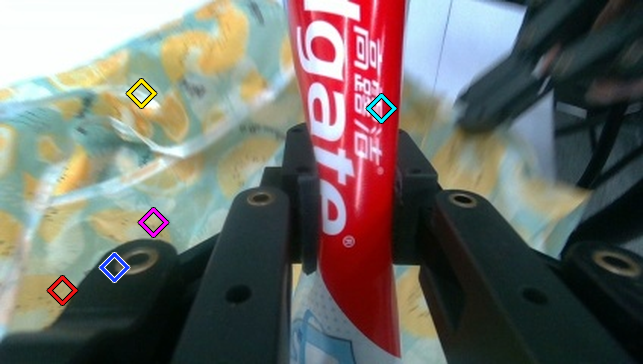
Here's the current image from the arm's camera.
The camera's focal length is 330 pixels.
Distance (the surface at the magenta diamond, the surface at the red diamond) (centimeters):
5
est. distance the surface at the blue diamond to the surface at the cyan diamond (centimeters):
7
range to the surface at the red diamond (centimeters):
17
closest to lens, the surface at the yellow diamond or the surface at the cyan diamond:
surface at the cyan diamond
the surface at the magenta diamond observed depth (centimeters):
20
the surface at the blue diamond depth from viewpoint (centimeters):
6
